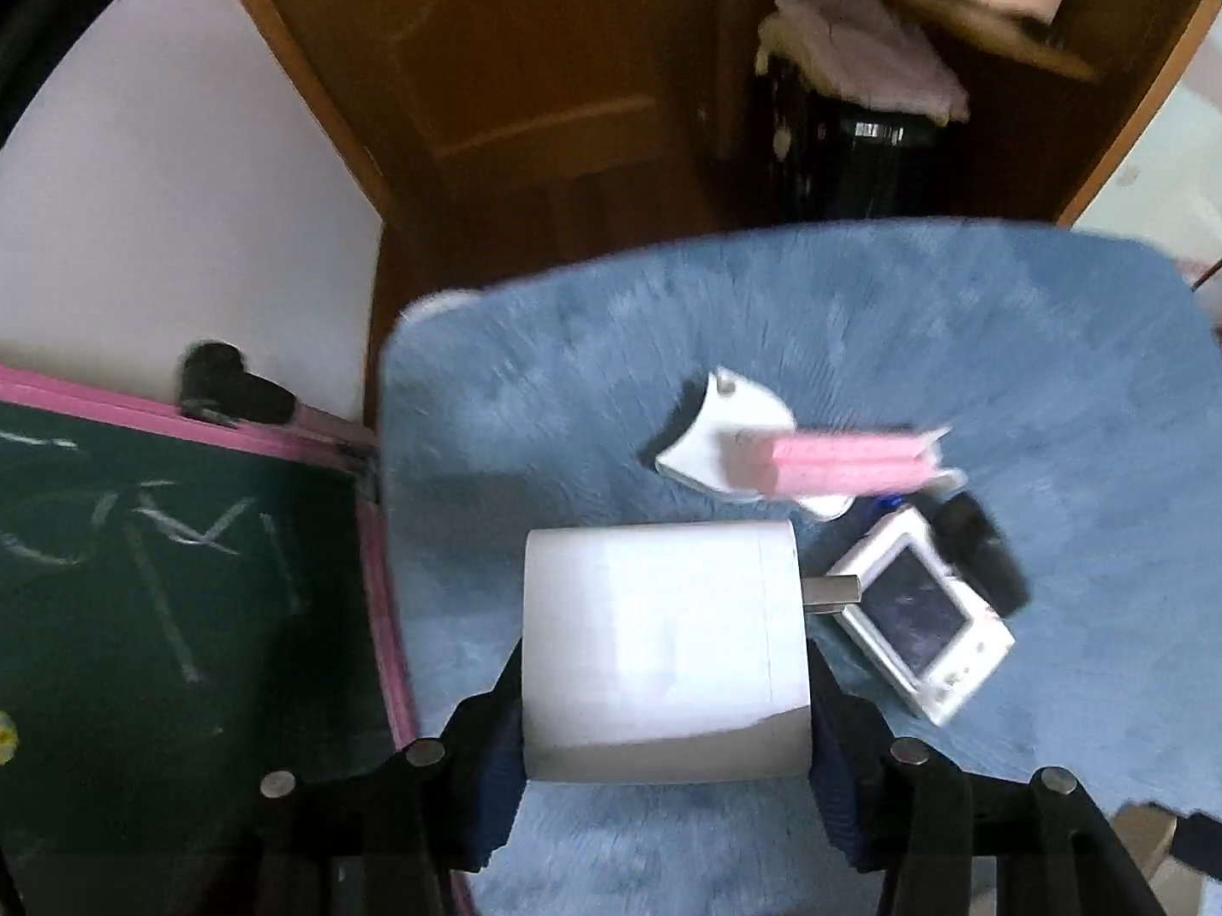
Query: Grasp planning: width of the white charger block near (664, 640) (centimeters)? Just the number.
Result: 5.1
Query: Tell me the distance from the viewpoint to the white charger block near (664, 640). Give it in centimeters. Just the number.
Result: 9.1
